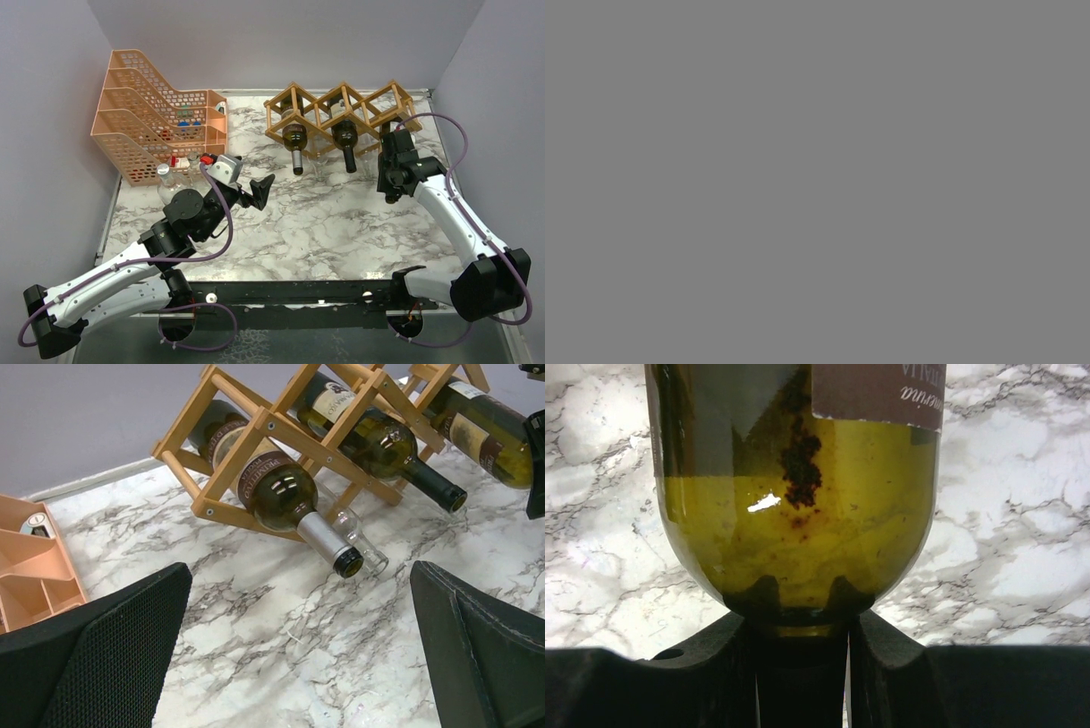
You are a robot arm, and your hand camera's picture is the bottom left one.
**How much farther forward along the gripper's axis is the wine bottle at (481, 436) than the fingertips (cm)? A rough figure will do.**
29 centimetres or so.

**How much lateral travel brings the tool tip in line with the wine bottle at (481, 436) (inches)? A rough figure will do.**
Should be 8 inches to the right.

